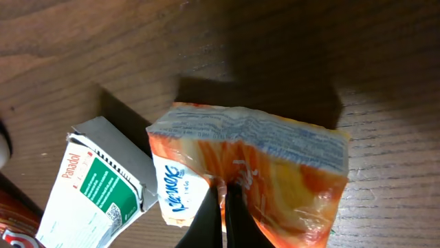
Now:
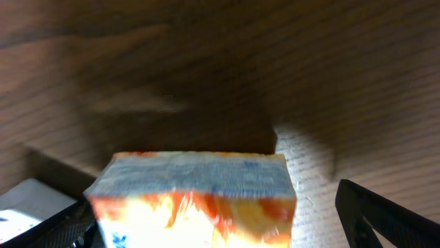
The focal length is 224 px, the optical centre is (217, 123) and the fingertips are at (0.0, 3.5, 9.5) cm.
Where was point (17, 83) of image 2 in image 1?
[101, 27]
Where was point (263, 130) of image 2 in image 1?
[328, 101]
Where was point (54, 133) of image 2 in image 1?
[124, 78]
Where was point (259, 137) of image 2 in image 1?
[321, 108]
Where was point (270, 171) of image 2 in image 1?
[324, 144]
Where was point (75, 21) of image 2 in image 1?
out of view
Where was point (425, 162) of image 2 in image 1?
out of view
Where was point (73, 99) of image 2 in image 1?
[142, 46]
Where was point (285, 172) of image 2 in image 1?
[343, 150]
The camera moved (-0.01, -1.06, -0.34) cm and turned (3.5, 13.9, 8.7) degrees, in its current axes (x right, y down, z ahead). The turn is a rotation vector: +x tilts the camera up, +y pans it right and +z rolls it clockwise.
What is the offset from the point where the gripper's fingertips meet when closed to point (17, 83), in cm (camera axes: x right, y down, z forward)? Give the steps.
Same point in image 1: (101, 27)
Lens distortion: small
With the camera's turn undone = (101, 27) rotated by (-3.5, -13.9, -8.7) degrees = (9, 53)
Parallax in y = 53 - 83 = -30 px
Pixels from centre = 53 - 123 = -70 px
Depth = (focal length · move down - pixels from centre · move ahead) / parallax = (224 · (-1.06) - (-70) · (-0.34)) / (-30) = (-237.44 - 23.8) / (-30) = -261.24 / (-30) = 8.7 cm
Right of the camera = (x - centre x) · depth / focal length = (17 - 217) · 8.7 / 224 = -7.8 cm
Down from the camera = (y - centre y) · depth / focal length = (83 - 123) · 8.7 / 224 = -1.6 cm
Offset = (right, down, depth) - fingertips = (-7.8, -1.6, 8.7) - (0.0, 3.5, 9.5) = (-7.8, -5.1, -0.8) cm
Would closing now pinch that exact spot? no
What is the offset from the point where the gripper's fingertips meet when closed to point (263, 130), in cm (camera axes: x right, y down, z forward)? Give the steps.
Same point in image 1: (328, 101)
Lens distortion: small
With the camera's turn undone = (328, 101) rotated by (-3.5, -13.9, -8.7) degrees = (263, 105)
Parallax in y = 105 - 130 = -25 px
Pixels from centre = 105 - 123 = -18 px
Depth = (focal length · move down - pixels from centre · move ahead) / parallax = (224 · (-1.06) - (-18) · (-0.34)) / (-25) = (-237.44 - 6.12) / (-25) = -243.56 / (-25) = 9.7 cm
Right of the camera = (x - centre x) · depth / focal length = (263 - 217) · 9.7 / 224 = 2.0 cm
Down from the camera = (y - centre y) · depth / focal length = (130 - 123) · 9.7 / 224 = 0.3 cm
Offset = (right, down, depth) - fingertips = (2.0, 0.3, 9.7) - (0.0, 3.5, 9.5) = (2.0, -3.2, 0.2) cm
Would closing now pinch that exact spot? no
